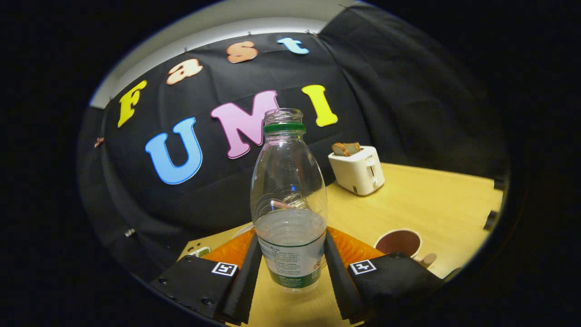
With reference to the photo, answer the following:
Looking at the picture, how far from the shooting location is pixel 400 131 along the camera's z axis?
2.468ft

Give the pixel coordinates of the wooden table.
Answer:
(430, 205)

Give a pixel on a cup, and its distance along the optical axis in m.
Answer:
(399, 241), 0.174 m

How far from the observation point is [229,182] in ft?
1.978

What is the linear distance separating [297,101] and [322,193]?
0.742 meters

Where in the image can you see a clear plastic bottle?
(289,181)

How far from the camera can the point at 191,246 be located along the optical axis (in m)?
0.490

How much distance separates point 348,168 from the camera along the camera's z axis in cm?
48.4

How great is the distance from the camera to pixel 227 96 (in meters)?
0.584

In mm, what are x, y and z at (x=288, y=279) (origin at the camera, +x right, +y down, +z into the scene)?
(-6, 116, 99)

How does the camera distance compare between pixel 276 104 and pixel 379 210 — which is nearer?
pixel 379 210

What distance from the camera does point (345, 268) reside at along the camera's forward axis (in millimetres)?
67

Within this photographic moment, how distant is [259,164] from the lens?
101 millimetres

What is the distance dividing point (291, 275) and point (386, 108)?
104.6cm

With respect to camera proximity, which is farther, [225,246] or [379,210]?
[379,210]

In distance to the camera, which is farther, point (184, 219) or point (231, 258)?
point (184, 219)

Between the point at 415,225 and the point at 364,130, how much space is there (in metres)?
0.805

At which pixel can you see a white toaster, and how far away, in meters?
(358,171), 0.448 meters

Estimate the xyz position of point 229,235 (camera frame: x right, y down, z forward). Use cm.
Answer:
(-28.3, 32.6, 53.8)

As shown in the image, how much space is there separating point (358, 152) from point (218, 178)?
22.78 inches

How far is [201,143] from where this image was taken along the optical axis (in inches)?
21.79
